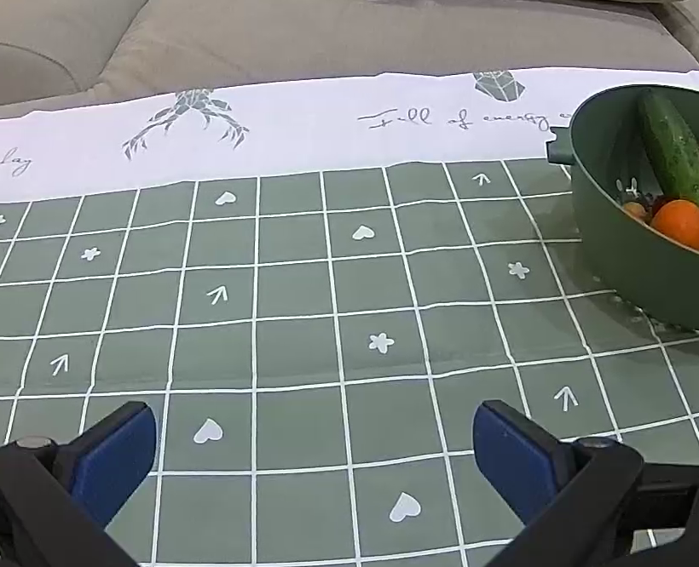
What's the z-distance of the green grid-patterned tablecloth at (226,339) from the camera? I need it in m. I'd say 0.369 metres.
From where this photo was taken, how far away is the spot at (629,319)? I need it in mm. Maybe 370 millimetres.
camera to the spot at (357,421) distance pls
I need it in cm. 32.9 centimetres or so.
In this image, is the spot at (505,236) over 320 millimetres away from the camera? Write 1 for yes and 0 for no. 1
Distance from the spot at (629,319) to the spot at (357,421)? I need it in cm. It comes to 18.2 centimetres.
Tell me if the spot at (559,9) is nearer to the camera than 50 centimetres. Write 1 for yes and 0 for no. 0
